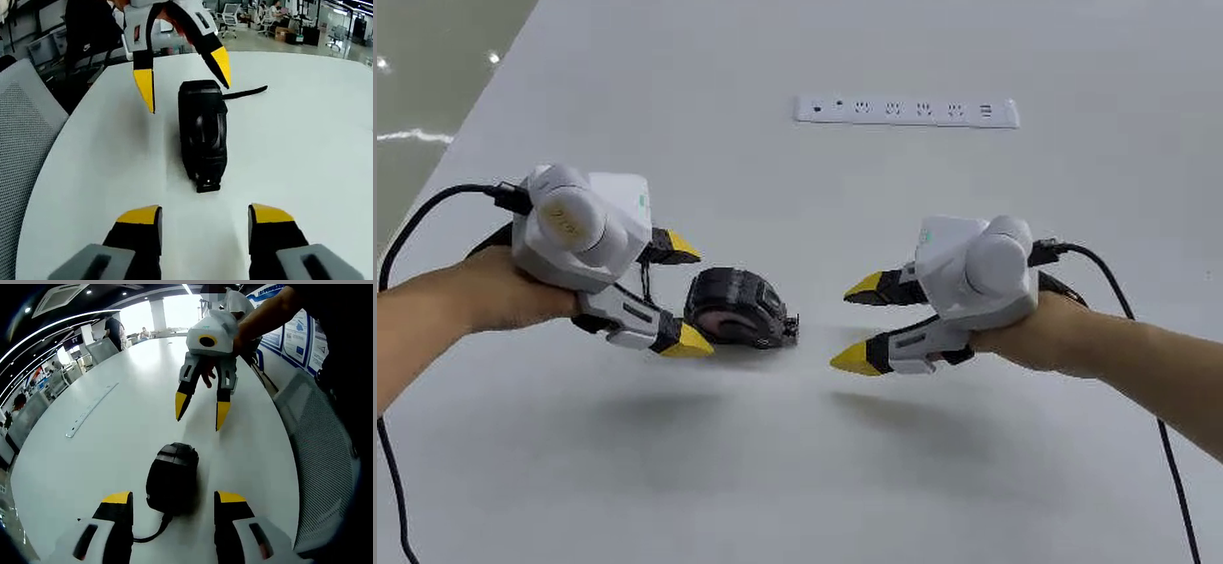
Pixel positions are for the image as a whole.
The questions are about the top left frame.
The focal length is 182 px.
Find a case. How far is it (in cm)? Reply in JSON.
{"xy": [203, 123], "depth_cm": 15.8}
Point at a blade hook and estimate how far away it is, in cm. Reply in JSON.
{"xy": [207, 185], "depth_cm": 16.9}
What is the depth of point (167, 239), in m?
0.132
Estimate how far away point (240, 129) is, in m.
0.249
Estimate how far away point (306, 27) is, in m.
3.872
